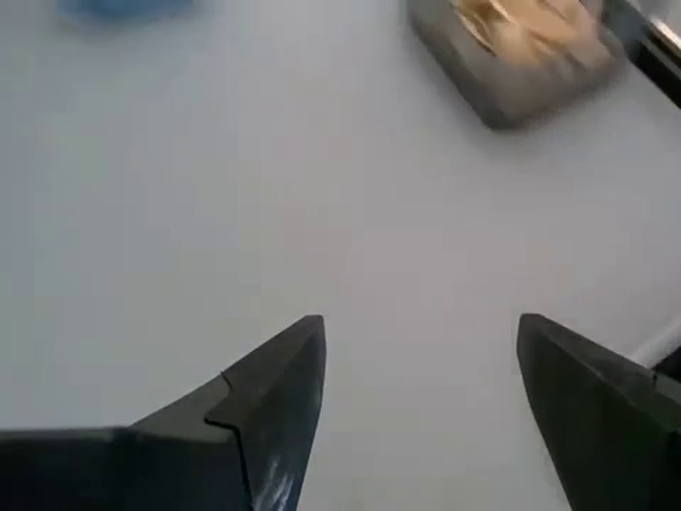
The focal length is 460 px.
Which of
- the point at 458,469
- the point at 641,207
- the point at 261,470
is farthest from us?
the point at 641,207

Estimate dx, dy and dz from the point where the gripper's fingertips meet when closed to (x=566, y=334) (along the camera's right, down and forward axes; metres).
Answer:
(0.026, -0.003, -0.017)

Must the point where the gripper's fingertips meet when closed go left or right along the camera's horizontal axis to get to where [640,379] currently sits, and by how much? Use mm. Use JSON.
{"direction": "right", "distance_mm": 27}

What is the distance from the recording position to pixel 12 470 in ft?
0.127

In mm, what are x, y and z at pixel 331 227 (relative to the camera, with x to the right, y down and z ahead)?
(-6, -21, 362)

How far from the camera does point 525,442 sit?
27.1 centimetres

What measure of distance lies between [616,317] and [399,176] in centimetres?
18.6

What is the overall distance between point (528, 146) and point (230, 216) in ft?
0.802

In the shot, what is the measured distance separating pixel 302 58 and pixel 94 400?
337 mm

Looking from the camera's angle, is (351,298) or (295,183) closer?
(351,298)

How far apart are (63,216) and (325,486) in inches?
12.86

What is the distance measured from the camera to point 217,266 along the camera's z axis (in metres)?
0.372

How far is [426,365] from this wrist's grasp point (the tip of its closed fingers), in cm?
20.7

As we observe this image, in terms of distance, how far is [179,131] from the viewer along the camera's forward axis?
17.27 inches

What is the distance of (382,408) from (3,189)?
1.349 feet

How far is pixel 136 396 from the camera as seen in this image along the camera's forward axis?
0.344m

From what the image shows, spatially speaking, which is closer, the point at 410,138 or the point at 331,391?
the point at 331,391

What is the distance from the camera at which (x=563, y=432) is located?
8.3cm

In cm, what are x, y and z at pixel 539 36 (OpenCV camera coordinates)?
(13.9, -15.3, 31.2)

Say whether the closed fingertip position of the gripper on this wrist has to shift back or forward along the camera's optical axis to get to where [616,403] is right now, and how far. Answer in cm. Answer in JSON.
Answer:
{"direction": "back", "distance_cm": 4.2}

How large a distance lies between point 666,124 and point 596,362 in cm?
34.5

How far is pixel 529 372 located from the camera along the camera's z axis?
0.097 m

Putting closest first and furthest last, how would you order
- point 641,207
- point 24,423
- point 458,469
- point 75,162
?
point 458,469 < point 641,207 < point 24,423 < point 75,162

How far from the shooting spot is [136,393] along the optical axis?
1.133 feet

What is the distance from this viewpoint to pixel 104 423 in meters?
0.342

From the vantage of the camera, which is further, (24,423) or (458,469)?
(24,423)

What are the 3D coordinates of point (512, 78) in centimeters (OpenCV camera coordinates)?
(12.2, -12.5, 31.7)
